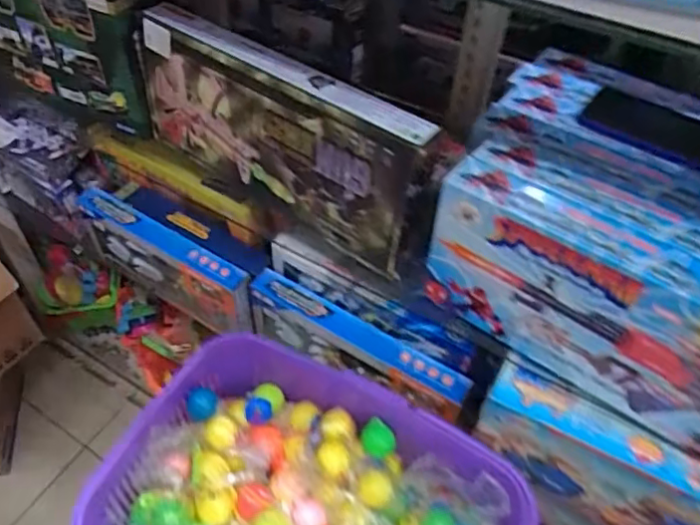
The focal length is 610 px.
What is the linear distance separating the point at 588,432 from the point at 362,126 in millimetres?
409

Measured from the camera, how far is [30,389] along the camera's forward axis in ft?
5.087

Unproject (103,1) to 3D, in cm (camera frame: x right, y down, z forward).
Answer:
(-31.8, -33.6, 75.5)

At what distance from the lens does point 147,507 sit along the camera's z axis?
63.1 cm

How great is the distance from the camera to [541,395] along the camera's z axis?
0.711 m

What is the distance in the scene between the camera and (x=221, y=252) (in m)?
0.970

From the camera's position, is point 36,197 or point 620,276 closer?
point 620,276

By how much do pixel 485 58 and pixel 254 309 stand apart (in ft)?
1.666

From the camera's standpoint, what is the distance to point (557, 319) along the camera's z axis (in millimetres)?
651

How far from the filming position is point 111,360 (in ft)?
5.151

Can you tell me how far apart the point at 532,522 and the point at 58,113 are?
0.964 metres

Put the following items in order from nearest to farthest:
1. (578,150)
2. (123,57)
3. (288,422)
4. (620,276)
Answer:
(620,276), (578,150), (288,422), (123,57)

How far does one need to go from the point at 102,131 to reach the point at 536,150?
722 millimetres

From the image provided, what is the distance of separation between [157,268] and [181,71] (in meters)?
0.393

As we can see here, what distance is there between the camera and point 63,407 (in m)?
1.549

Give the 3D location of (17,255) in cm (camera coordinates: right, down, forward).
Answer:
(-77.9, -1.6, 139.0)

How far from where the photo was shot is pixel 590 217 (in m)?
0.589

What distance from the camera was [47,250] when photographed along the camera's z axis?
148.4 cm

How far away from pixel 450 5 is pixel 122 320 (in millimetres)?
1016

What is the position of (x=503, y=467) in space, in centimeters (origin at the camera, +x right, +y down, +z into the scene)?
(15.2, 20.4, 63.6)

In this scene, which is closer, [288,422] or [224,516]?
[224,516]

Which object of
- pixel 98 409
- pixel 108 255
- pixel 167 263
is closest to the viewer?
pixel 167 263

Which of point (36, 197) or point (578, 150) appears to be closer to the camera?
point (578, 150)
